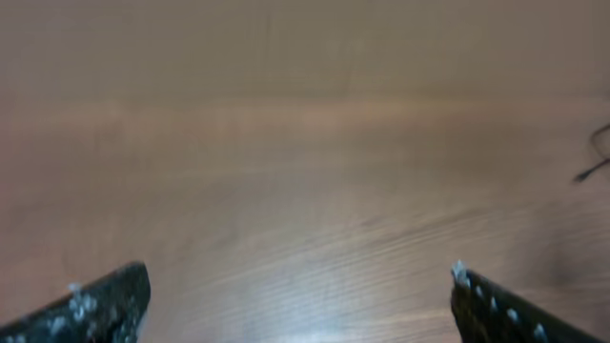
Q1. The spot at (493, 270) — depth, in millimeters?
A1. Estimated at 406 mm.

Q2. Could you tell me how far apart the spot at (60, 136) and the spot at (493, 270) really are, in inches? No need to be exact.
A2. They're about 25 in apart.

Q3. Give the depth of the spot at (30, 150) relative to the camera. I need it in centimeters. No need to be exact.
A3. I'd say 43 cm.

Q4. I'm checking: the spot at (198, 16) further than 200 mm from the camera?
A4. yes

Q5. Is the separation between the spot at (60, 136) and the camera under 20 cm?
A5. no

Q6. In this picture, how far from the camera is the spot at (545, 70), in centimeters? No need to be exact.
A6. 63 cm from the camera.

